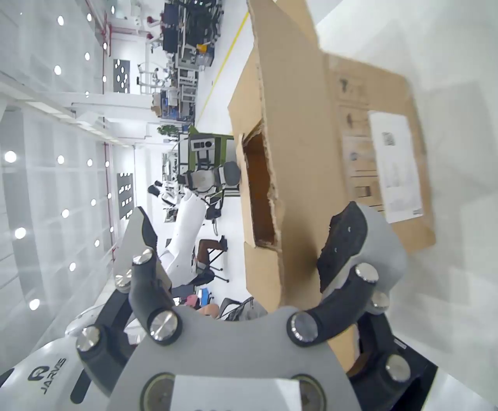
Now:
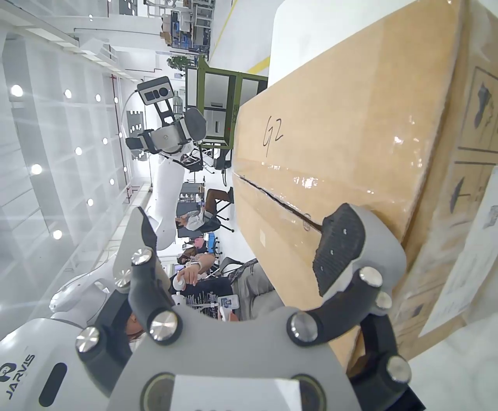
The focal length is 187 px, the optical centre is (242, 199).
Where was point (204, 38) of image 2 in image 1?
[190, 110]
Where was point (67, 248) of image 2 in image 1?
[43, 321]
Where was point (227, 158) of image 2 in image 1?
[217, 207]
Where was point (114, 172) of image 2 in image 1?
[101, 233]
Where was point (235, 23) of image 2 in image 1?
[216, 98]
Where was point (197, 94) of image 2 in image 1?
[189, 153]
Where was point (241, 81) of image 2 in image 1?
[226, 141]
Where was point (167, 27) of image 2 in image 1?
[157, 102]
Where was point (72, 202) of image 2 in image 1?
[54, 266]
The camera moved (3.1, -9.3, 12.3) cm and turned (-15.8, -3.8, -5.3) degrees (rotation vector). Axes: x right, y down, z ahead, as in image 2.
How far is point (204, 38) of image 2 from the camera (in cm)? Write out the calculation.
Match in image 1: (190, 110)
Lens distortion: too large to triangulate
Depth by eye: about 476.7 cm
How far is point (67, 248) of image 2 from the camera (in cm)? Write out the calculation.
Match in image 1: (43, 321)
Lens distortion: too large to triangulate
Depth by eye: about 424.3 cm
